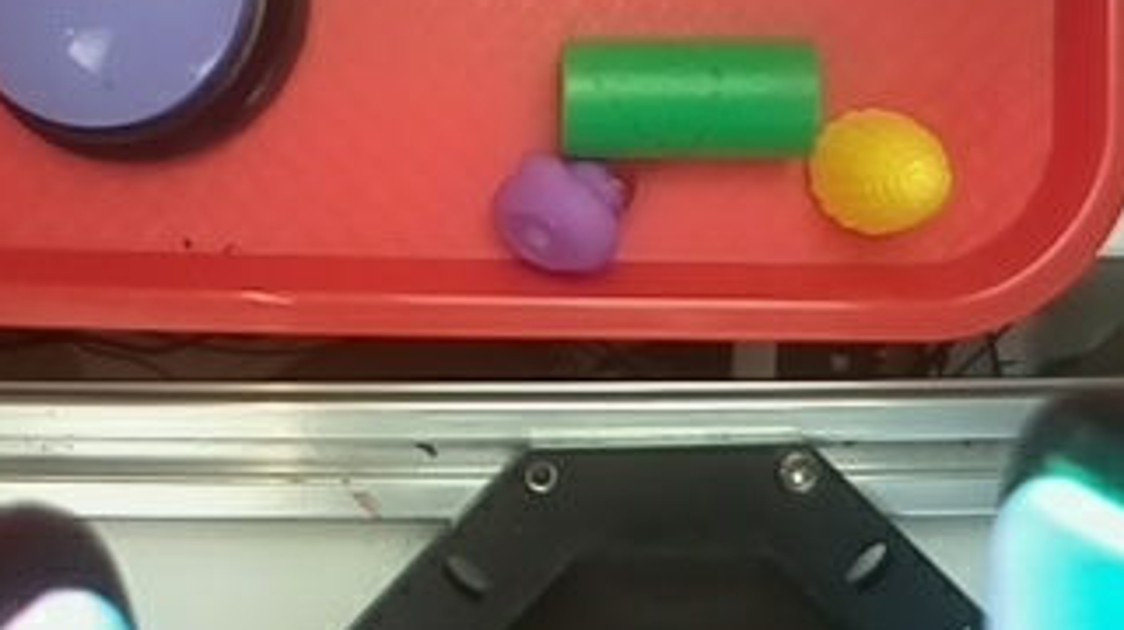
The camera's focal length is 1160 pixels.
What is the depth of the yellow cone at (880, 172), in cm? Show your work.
True size ≈ 3.1 cm
Opposite edges: (880, 110), (880, 236)
Apparent size = 236 - 110 = 126 px
Depth = focal length · true size / apparent size = 1160 · 3.1 / 126 = 28.5 cm
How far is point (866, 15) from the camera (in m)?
0.304
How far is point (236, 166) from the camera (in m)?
0.298
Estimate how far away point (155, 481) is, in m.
0.283
